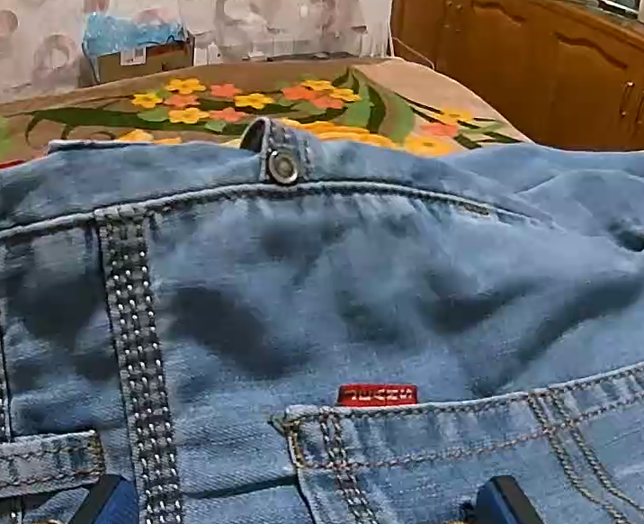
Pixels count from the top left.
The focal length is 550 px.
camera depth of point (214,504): 11 centimeters.
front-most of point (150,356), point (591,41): Point (150,356).
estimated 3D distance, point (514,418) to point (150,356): 10 centimeters.
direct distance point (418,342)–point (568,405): 5 centimeters.
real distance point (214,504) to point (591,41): 158 centimeters.
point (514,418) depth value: 14 centimeters.
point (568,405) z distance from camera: 14 centimeters.
